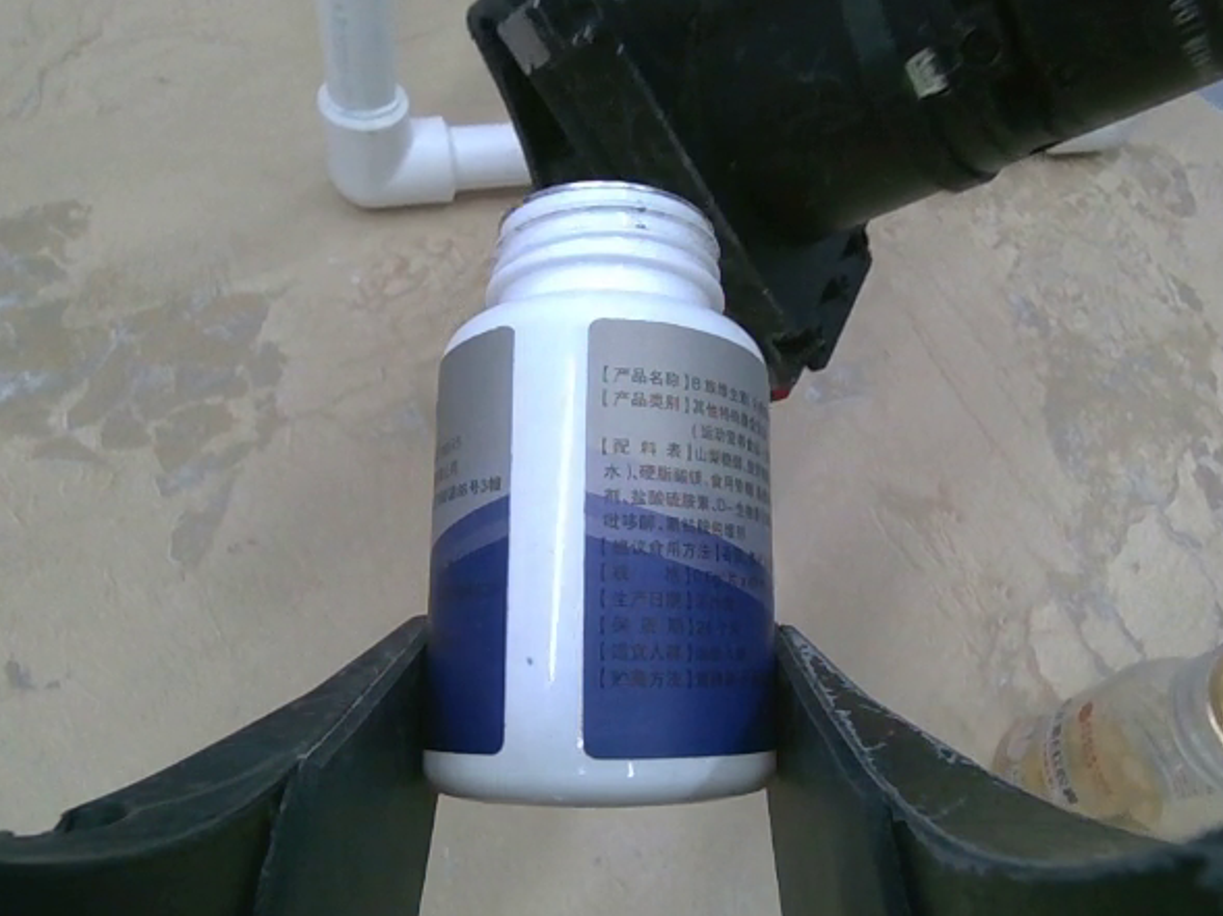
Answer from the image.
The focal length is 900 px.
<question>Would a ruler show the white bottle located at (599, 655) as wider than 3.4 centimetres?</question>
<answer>Yes</answer>
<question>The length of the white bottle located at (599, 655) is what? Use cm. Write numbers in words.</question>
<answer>Eight centimetres</answer>
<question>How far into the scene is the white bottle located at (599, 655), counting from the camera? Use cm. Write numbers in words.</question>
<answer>Eleven centimetres</answer>
